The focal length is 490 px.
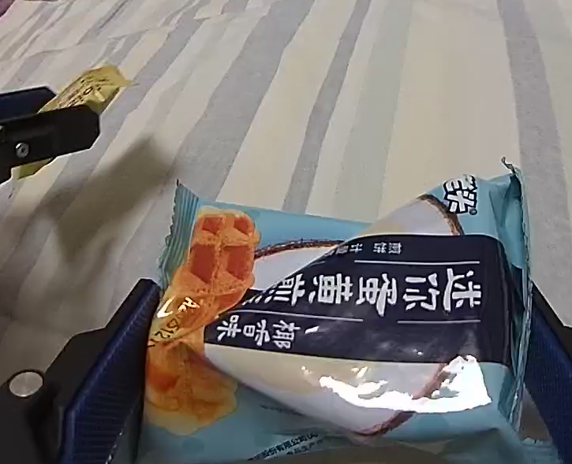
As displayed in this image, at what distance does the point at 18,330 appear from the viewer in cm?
20.5

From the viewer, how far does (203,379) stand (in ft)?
0.320

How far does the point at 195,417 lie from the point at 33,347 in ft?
0.454

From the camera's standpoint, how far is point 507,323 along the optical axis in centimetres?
8.6

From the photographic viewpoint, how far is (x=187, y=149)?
245 mm

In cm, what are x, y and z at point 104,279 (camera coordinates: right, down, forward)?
(-8.1, 2.3, 20.8)

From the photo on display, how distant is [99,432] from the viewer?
0.080 m

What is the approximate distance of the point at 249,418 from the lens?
0.098 meters

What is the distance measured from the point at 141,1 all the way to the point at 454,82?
0.440 m

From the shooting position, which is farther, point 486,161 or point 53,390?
point 486,161

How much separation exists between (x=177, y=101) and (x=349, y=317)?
0.224 metres

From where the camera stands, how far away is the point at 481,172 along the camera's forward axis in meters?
0.182

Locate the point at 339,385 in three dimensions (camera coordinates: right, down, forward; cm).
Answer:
(0.9, 2.8, 8.5)

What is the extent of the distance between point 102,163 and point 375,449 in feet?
0.682

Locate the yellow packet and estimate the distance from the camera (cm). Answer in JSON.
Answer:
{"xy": [81, 91], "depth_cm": 18.8}

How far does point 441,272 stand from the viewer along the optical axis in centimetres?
9.2

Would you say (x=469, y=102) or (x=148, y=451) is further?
(x=469, y=102)

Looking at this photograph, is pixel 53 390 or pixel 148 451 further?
pixel 148 451
